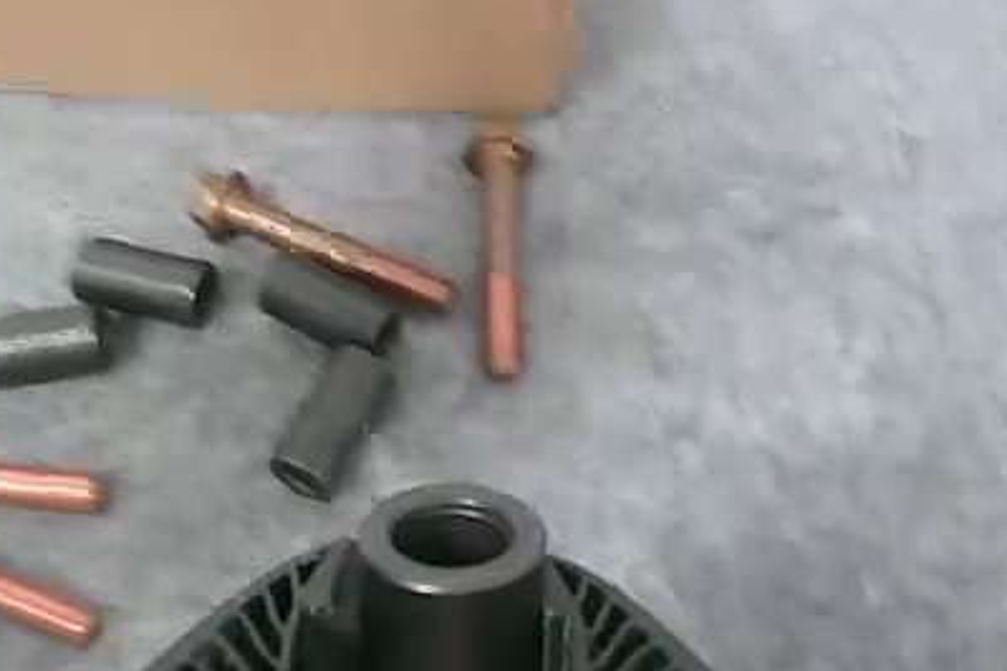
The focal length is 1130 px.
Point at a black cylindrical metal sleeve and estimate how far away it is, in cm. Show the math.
Position in the image: (422, 664)
Edge pixels: (367, 668), (541, 668)
Size in the image = 541 − 367 = 174 px
Real size ≈ 1.9 cm
Distance = focal length × real size ÷ size in the image = 1130 × 1.9 ÷ 174 = 12.3 cm
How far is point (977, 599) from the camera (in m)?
0.26
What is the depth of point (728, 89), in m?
0.34
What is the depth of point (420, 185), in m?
0.32
